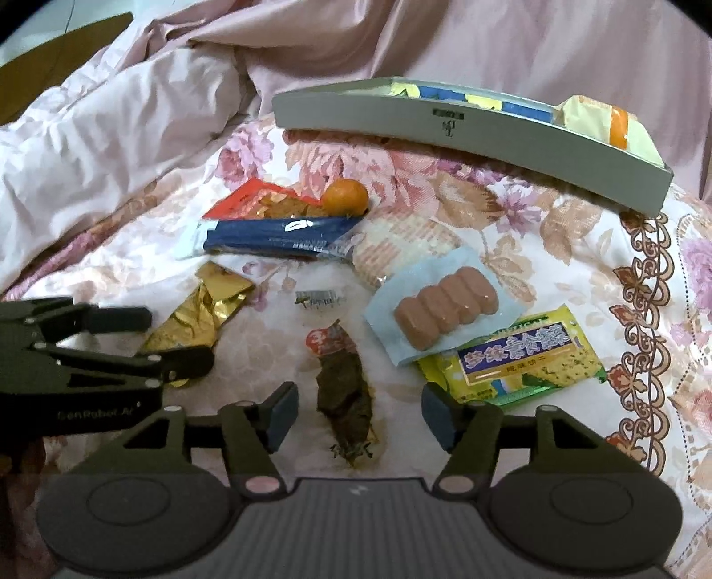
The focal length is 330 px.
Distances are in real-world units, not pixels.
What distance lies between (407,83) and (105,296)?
0.487 m

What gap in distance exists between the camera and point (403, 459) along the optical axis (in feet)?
0.485

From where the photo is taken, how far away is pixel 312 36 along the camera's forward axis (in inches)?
13.81

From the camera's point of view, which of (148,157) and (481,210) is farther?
(148,157)

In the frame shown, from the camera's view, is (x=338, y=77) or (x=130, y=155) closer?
(x=130, y=155)

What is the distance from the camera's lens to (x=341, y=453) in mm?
151

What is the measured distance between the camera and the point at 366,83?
387 millimetres

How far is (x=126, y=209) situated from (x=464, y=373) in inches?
16.21

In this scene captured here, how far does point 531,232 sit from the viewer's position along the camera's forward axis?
223mm

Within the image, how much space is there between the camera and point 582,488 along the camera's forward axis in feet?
0.151

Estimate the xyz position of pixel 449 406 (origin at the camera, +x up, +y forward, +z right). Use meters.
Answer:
(-0.030, 0.096, 0.027)

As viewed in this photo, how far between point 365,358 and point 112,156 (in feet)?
1.252

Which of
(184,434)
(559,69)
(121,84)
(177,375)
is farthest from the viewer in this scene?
(559,69)

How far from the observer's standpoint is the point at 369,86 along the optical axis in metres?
0.394

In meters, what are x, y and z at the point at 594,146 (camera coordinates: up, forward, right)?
(0.105, 0.153, 0.151)

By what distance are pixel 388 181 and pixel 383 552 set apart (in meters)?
0.279

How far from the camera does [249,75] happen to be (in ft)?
1.322

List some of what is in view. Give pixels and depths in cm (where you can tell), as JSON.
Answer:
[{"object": "yellow-green biscuit pack", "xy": [516, 361], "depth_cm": 16.7}, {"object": "sausage pack", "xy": [441, 310], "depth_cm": 18.8}, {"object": "dark clear-wrapped snack", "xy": [345, 392]}, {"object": "grey box tray", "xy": [467, 134], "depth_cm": 20.3}, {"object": "yellow-orange packet", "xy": [596, 123], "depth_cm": 16.1}, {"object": "small clear candy wrapper", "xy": [321, 299]}]
